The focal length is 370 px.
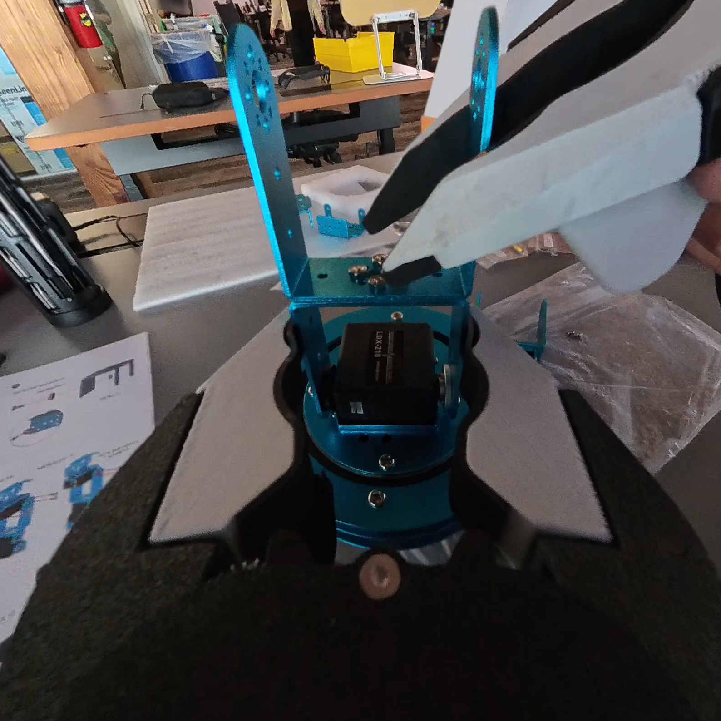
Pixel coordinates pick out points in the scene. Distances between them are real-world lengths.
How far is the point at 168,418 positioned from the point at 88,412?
270mm

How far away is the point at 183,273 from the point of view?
42.5 cm

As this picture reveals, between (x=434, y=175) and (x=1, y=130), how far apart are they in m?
4.586

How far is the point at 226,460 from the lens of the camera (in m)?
0.076

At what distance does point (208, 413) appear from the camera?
8.7 centimetres

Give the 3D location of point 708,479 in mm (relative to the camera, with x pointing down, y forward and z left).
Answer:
(69, 204, -205)

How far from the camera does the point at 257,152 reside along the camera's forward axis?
0.291 ft

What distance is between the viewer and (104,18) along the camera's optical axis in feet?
10.793

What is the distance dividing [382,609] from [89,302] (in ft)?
1.435

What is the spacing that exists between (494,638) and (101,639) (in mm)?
51

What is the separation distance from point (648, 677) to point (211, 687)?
5.1 centimetres

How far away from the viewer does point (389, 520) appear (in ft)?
0.440

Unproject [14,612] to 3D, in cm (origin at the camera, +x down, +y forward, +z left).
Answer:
(12.7, 21.0, 17.5)

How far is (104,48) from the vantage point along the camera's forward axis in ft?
9.666

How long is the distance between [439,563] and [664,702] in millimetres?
169

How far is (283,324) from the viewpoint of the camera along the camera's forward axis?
0.386 feet

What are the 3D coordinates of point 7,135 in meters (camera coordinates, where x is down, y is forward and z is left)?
(-1.870, 3.131, 2.883)

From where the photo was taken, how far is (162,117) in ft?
3.429
